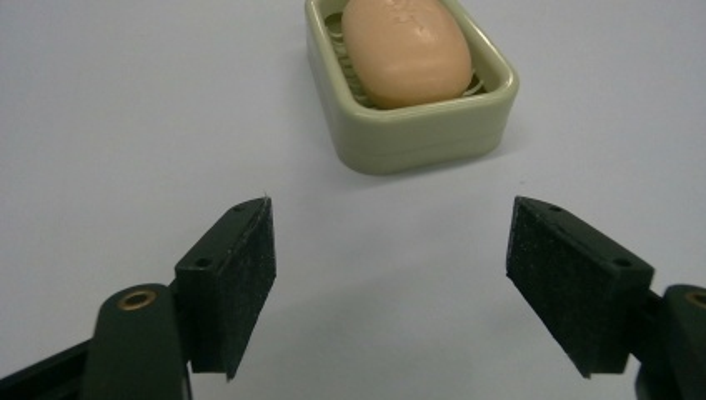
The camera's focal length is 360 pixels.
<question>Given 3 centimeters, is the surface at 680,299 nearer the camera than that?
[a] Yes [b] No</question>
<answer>b</answer>
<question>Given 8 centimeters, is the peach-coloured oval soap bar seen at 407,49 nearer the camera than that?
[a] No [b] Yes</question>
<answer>a</answer>
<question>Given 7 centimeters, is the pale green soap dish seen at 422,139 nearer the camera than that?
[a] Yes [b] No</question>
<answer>b</answer>
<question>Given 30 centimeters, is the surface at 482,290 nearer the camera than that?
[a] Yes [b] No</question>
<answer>a</answer>
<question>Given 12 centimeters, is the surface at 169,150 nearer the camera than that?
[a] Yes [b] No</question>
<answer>b</answer>
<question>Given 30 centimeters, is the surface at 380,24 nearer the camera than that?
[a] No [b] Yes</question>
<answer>b</answer>
